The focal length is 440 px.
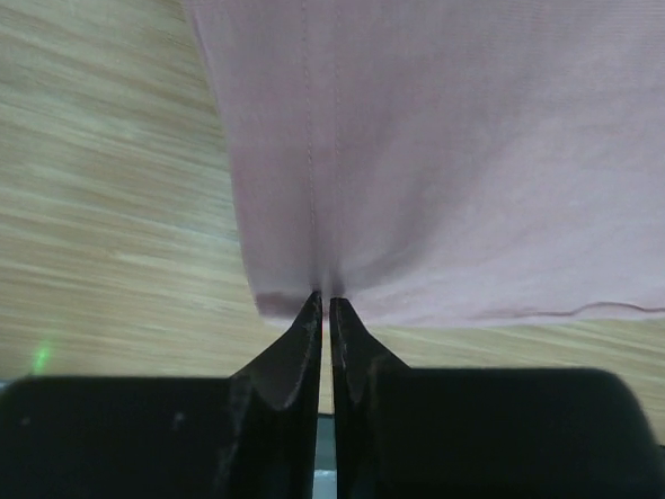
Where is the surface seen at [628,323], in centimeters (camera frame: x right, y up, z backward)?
(13.3, -3.3, -19.5)

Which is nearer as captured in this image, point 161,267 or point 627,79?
point 627,79

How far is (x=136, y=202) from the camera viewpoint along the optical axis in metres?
0.123

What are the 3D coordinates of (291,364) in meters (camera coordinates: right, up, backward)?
(-0.008, -0.023, -0.090)

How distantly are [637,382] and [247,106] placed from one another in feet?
0.892

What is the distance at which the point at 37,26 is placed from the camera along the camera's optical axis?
8.6 cm

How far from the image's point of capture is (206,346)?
191 mm

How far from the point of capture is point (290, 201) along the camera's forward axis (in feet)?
0.397

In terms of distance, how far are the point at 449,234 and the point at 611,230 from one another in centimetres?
5.3

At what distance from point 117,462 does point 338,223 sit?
100 millimetres

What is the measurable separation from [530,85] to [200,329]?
14.5cm

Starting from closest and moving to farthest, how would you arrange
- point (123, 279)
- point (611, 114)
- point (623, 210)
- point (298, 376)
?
point (298, 376) → point (611, 114) → point (623, 210) → point (123, 279)

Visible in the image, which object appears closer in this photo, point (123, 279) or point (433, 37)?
point (433, 37)

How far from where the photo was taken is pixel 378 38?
0.291 feet

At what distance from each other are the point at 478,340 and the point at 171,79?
0.541ft

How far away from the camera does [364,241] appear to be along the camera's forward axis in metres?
0.132

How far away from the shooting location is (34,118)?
101 mm

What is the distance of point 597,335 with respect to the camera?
20.1cm

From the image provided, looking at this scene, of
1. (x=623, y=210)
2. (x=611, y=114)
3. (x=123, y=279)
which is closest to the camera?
(x=611, y=114)

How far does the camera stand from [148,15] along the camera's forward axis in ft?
0.278

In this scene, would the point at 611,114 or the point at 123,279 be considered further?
the point at 123,279

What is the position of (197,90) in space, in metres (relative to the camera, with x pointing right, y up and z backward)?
(-0.030, 0.035, -0.098)
